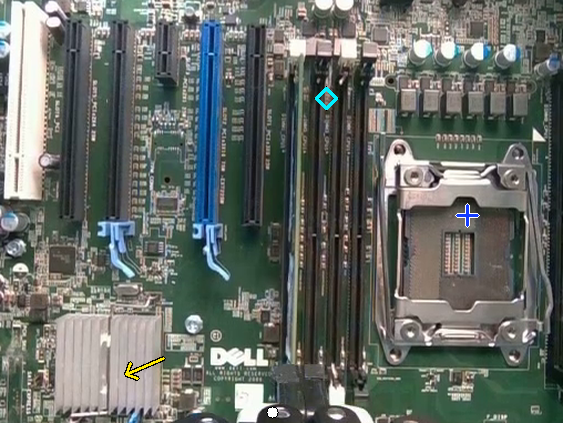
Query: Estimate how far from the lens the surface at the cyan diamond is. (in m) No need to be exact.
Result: 0.20 m
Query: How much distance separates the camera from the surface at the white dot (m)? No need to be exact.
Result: 0.10 m
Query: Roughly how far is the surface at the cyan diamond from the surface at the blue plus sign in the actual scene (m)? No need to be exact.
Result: 0.09 m
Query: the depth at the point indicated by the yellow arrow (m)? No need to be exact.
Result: 0.19 m
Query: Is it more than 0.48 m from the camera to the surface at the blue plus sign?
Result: no
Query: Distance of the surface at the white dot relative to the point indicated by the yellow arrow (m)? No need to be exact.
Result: 0.12 m
